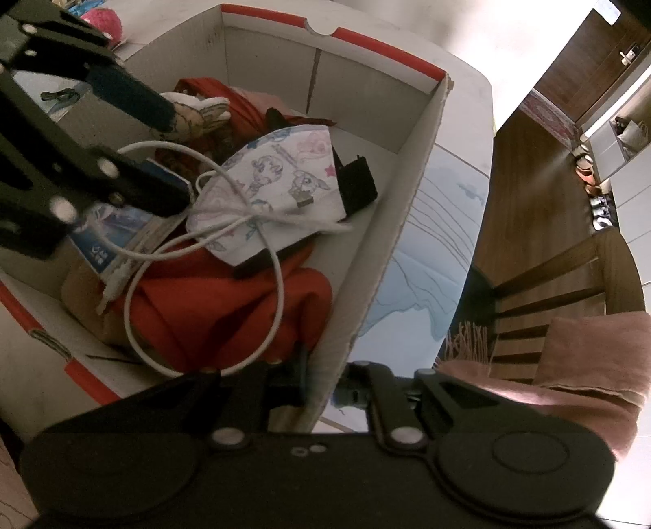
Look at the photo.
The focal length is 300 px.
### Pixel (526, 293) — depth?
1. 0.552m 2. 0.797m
1

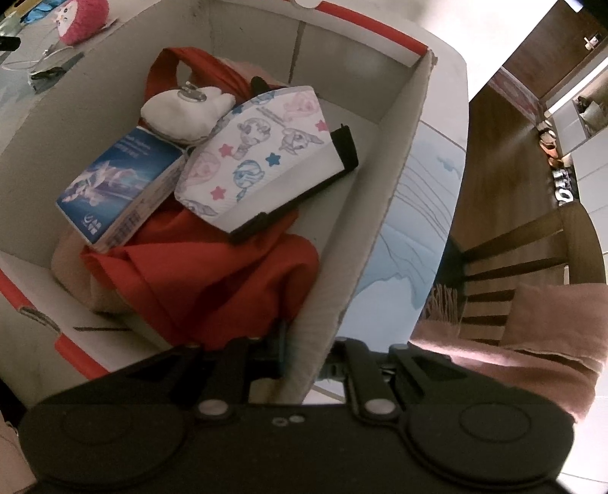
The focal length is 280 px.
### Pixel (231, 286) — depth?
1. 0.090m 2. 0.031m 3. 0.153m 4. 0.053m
3

